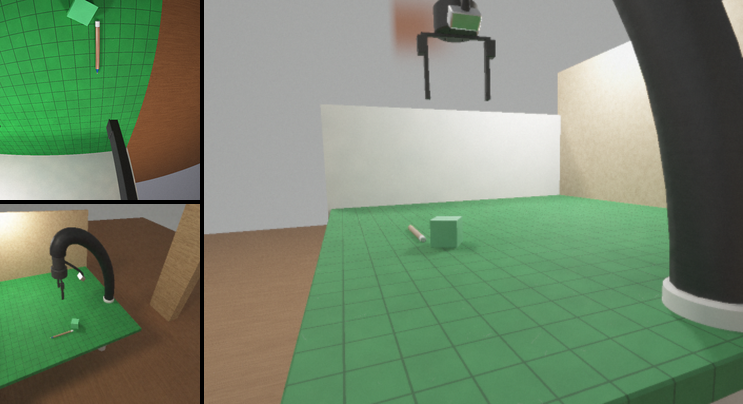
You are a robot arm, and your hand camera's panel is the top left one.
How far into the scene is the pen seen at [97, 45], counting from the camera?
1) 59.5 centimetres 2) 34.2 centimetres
2
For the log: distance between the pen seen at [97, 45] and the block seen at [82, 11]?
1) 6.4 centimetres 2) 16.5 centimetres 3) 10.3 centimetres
3
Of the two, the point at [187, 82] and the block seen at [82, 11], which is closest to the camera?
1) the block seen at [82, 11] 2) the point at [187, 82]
1
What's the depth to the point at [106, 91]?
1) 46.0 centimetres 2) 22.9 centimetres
1
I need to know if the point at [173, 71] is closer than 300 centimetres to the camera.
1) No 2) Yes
2
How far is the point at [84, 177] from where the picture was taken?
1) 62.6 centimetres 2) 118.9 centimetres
1
